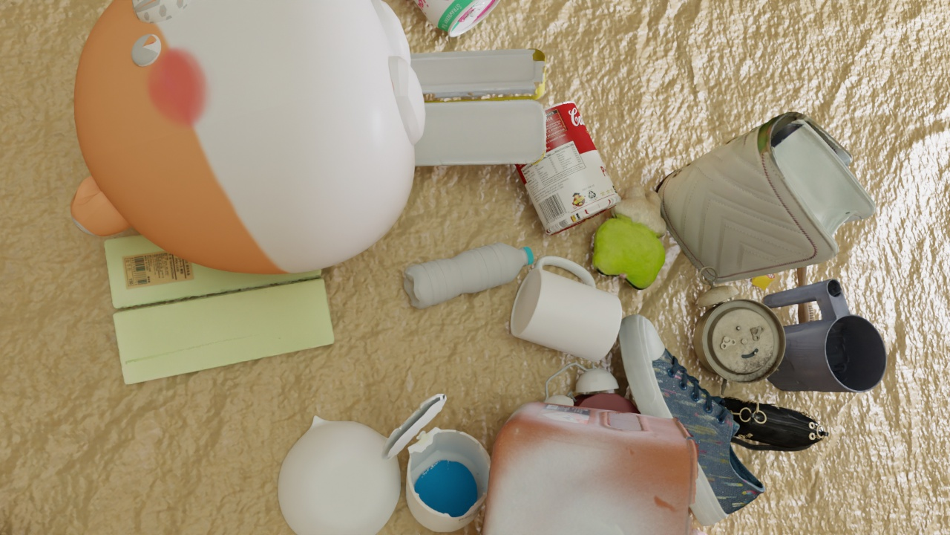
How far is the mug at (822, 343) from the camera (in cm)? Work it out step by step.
Endpoints: (768, 378), (882, 377)
Physical size ≈ 12.9 cm
Size in pixels = √((882 − 768)² + (378 − 377)²) = 114 px
Focal length ≈ 680 px
Distance = focal length × physical size ÷ size in pixels = 680 × 12.9 ÷ 114 = 76.9 cm
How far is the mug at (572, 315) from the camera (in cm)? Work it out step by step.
Endpoints: (516, 293), (620, 326)
Physical size ≈ 11.4 cm
Size in pixels = √((620 − 516)² + (326 − 293)²) = 109 px
Distance = focal length × physical size ÷ size in pixels = 680 × 11.4 ÷ 109 = 71.1 cm
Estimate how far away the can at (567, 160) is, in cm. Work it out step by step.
Endpoints: (547, 109), (596, 215)
Physical size ≈ 12.4 cm
Size in pixels = √((596 − 547)² + (215 − 109)²) = 117 px
Distance = focal length × physical size ÷ size in pixels = 680 × 12.4 ÷ 117 = 72.1 cm
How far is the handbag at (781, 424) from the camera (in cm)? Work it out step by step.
Endpoints: (733, 418), (828, 435)
Physical size ≈ 10.5 cm
Size in pixels = √((828 − 733)² + (435 − 418)²) = 97 px
Distance = focal length × physical size ÷ size in pixels = 680 × 10.5 ÷ 97 = 73.6 cm
